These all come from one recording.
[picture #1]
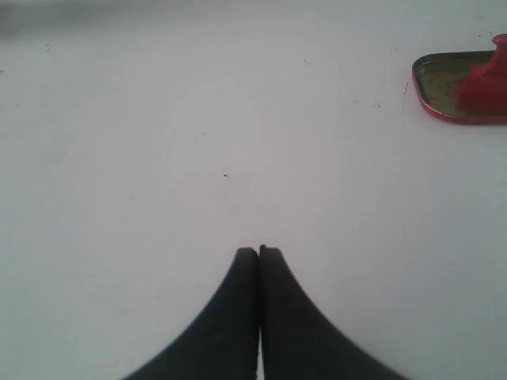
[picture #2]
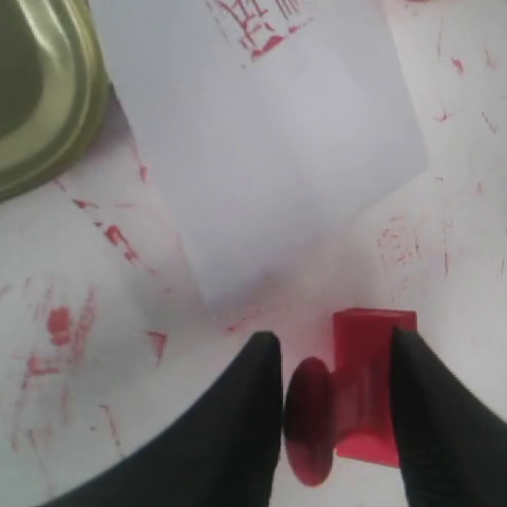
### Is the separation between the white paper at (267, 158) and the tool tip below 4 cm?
no

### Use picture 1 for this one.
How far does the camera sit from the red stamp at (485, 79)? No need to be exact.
around 31 cm

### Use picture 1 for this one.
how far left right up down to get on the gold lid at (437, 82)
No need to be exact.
right by 15 cm, up by 3 cm

